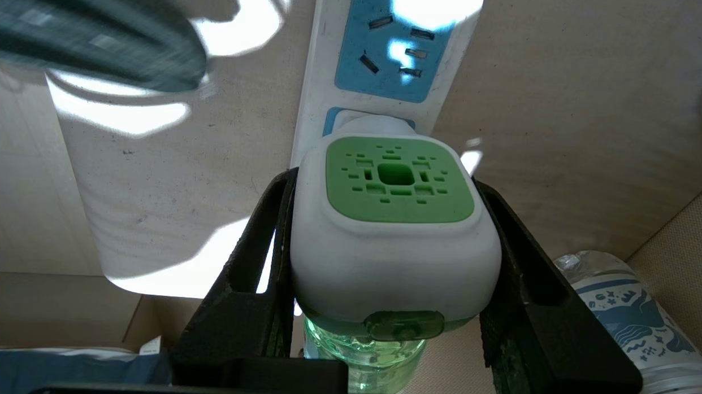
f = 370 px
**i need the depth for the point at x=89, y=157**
I'd estimate 0.173m.

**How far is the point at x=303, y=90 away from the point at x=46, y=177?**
Looks like 1.261m.

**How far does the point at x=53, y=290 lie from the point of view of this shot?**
Close to 1.277m.

